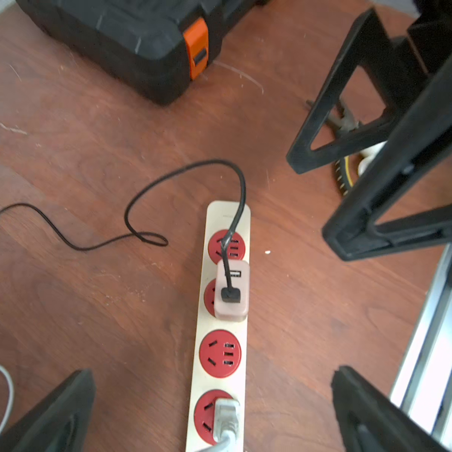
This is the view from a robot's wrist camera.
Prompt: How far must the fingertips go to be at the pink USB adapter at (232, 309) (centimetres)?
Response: approximately 10.6 centimetres

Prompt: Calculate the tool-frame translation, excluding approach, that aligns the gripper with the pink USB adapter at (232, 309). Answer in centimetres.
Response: right by 1.3 centimetres, then down by 5.4 centimetres

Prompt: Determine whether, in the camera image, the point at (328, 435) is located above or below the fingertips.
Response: below

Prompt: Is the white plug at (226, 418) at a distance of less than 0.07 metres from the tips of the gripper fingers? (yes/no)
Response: no

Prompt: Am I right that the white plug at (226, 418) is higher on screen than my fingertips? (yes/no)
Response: no

